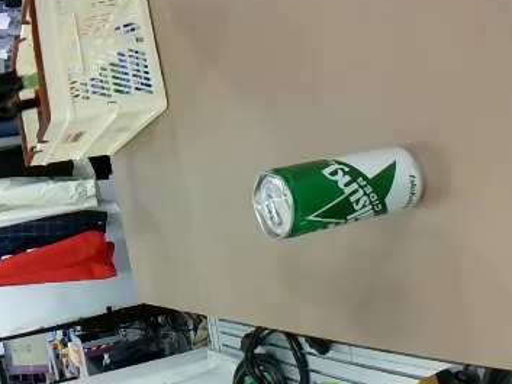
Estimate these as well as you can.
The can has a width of 4.7 centimeters.
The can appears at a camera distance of 34.6 centimeters.
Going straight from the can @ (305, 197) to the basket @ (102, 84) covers 55.4 centimeters.
